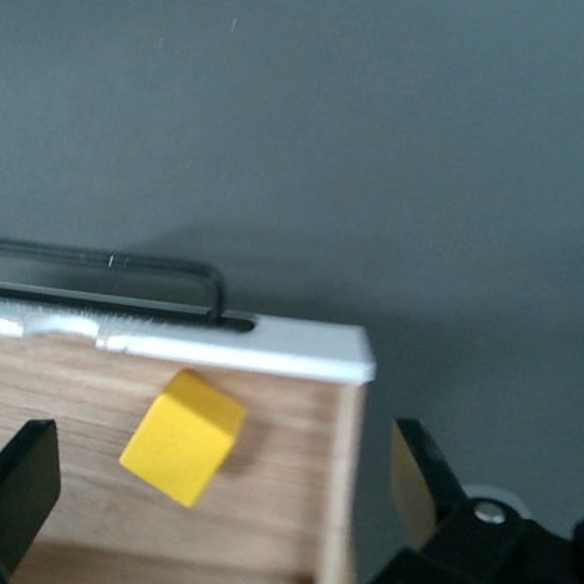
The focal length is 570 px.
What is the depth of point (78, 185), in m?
0.460
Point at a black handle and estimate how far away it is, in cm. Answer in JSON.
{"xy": [3, 247], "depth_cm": 32.9}
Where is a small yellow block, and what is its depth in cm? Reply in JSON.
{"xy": [183, 438], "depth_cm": 30.8}
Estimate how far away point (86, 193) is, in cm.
46.1
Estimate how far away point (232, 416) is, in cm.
32.7
